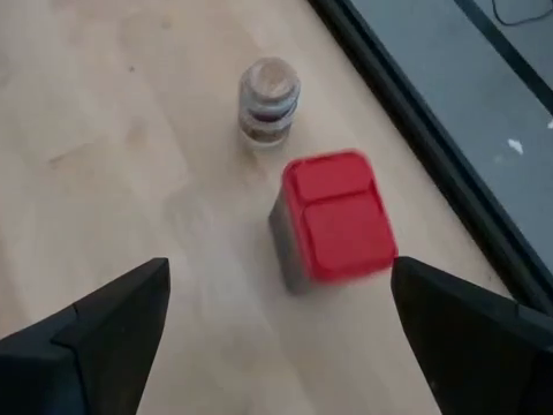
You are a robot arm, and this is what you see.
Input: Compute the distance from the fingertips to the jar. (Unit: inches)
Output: 5.9
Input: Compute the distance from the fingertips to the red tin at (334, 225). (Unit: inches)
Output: 3.2
